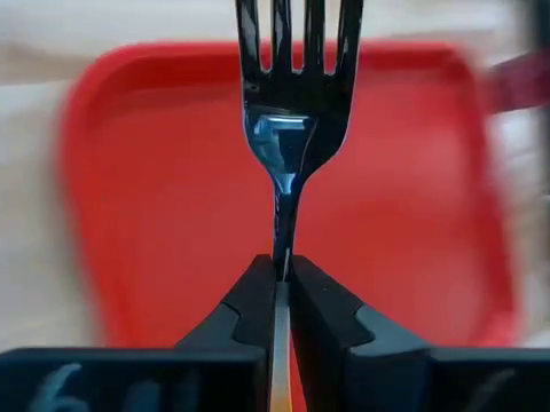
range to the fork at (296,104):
97 millimeters
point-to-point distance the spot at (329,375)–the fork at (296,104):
65 millimeters
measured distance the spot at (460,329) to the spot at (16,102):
461 millimeters
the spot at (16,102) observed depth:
193 millimeters
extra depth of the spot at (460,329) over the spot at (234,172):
157 millimeters
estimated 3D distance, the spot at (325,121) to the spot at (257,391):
75 millimeters
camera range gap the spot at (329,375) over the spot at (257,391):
31 millimeters
